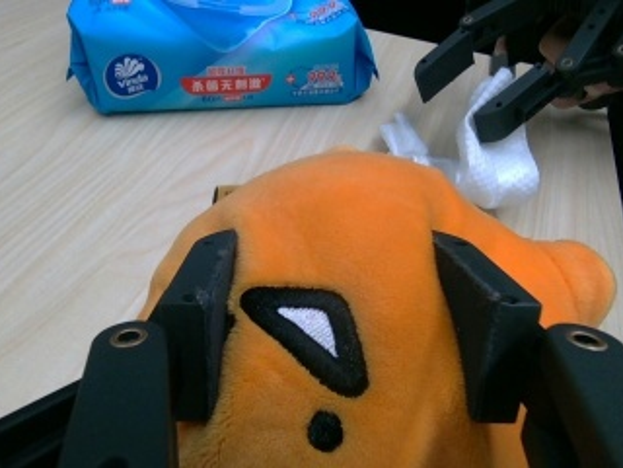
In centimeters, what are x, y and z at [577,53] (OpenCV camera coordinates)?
(12.9, -8.8, 21.1)

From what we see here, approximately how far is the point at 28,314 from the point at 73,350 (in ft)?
0.103

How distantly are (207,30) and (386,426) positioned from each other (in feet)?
0.864

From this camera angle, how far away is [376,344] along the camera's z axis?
0.265 feet

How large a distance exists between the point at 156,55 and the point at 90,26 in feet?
0.135

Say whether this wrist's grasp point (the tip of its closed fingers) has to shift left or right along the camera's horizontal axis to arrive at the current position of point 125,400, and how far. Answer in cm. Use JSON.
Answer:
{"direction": "left", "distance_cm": 2.8}

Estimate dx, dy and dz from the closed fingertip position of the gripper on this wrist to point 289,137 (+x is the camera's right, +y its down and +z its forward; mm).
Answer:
(-20, -74, 177)

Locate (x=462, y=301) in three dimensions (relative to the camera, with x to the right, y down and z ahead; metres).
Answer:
(0.029, 0.013, 0.082)

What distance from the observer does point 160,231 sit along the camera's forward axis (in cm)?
22.7

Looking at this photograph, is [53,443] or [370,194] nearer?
[53,443]

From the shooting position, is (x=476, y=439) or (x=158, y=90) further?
(x=158, y=90)

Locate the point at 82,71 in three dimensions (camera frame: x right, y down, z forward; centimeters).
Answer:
(-15.0, -10.7, 26.9)

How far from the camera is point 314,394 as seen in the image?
0.076m

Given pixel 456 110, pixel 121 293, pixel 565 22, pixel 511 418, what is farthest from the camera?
pixel 456 110

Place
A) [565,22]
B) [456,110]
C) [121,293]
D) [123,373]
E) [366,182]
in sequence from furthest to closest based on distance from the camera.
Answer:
[456,110], [565,22], [121,293], [366,182], [123,373]

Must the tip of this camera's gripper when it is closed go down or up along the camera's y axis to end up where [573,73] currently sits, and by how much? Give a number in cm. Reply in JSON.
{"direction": "up", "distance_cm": 8.6}

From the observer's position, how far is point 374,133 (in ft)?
0.986

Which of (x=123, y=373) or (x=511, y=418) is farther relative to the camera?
(x=511, y=418)

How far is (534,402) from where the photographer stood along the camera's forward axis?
2.88 inches

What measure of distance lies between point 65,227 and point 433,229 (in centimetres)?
20.4

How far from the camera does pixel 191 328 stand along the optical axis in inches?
2.73

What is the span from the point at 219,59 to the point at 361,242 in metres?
0.228

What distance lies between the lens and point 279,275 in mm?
87

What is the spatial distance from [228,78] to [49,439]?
26.1cm

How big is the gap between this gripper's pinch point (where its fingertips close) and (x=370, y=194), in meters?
0.025

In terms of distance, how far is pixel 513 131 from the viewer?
0.715 feet

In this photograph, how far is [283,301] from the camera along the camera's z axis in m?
0.084
